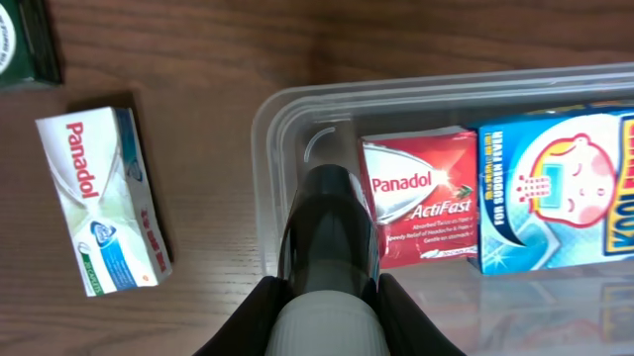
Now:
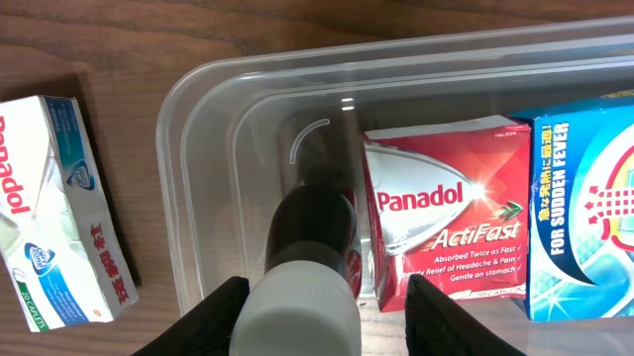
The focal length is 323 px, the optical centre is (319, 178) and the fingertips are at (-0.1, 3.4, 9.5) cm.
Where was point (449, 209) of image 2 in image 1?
[422, 190]
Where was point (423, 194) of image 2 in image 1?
[404, 179]
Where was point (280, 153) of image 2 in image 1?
[296, 153]
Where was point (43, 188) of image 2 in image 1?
[111, 177]
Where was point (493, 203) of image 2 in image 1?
[452, 186]
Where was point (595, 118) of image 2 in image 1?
[520, 128]
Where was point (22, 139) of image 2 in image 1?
[95, 140]
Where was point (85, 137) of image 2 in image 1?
[137, 140]
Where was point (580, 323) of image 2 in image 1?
[516, 275]
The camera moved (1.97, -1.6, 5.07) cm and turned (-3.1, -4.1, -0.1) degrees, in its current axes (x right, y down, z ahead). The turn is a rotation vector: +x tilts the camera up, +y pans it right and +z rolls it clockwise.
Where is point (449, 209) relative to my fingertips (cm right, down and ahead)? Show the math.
In image 1: (422, 190)
Lens distortion: small
Without the rotation = (422, 190) rotated by (3.1, 4.1, 0.1) degrees = (448, 173)
Shift in y = 173 - 209 = -36 px
Pixels from centre = 173 - 178 = -5 px
Depth = (focal length · move down - pixels from centre · move ahead) / shift = (323 · (-1.6) - (-5) · 5.07) / (-36) = (-516.8 - (-25.35)) / (-36) = -491.45 / (-36) = 13.7 cm
Right of the camera = (x - centre x) · depth / focal length = (449 - 319) · 13.7 / 323 = 5.5 cm
Down from the camera = (y - centre y) · depth / focal length = (209 - 178) · 13.7 / 323 = 1.3 cm
Offset = (right, down, depth) - fingertips = (5.5, 1.3, 13.7) - (-0.1, 3.4, 9.5) = (5.6, -2.1, 4.2) cm
Is that point where the fingertips would close? no
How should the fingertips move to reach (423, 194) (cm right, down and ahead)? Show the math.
In image 1: (404, 179)
Lens distortion: small
Without the rotation = (404, 179) rotated by (3.1, 4.1, 0.1) degrees = (429, 162)
Shift in y = 162 - 194 = -32 px
Pixels from centre = 162 - 178 = -16 px
Depth = (focal length · move down - pixels from centre · move ahead) / shift = (323 · (-1.6) - (-16) · 5.07) / (-32) = (-516.8 - (-81.12)) / (-32) = -435.68 / (-32) = 13.6 cm
Right of the camera = (x - centre x) · depth / focal length = (423 - 319) · 13.6 / 323 = 4.4 cm
Down from the camera = (y - centre y) · depth / focal length = (194 - 178) · 13.6 / 323 = 0.7 cm
Offset = (right, down, depth) - fingertips = (4.4, 0.7, 13.6) - (-0.1, 3.4, 9.5) = (4.5, -2.7, 4.1) cm
Is that point where the fingertips would close? no
